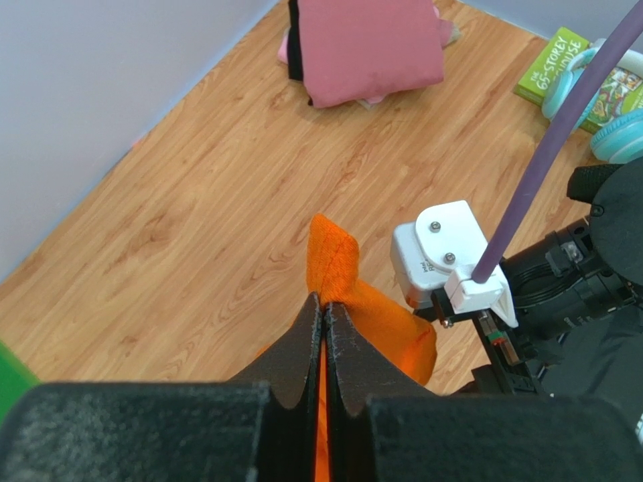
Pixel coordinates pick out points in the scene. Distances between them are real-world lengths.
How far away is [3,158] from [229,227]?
0.318m

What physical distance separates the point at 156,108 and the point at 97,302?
0.347 m

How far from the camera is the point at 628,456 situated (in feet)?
0.098

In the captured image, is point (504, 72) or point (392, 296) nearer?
point (392, 296)

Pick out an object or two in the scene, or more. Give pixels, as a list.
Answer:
- orange cloth (335, 263)

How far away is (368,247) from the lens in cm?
64.8

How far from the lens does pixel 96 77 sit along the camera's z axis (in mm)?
644

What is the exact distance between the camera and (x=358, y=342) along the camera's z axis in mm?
99

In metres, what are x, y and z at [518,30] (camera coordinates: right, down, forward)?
(0.347, -0.371, 0.760)

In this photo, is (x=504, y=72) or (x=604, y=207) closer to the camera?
(x=604, y=207)

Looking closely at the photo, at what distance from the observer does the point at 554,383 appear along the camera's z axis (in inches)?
21.77

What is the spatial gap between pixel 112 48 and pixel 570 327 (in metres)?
0.683

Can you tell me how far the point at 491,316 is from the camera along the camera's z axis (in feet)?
0.843

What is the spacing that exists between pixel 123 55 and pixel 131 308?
1.253 ft

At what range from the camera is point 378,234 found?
25.73 inches

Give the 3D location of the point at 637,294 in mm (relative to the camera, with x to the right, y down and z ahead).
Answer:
(173, 30, 233)

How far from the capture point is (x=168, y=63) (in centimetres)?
73.5

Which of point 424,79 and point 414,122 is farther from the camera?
point 414,122
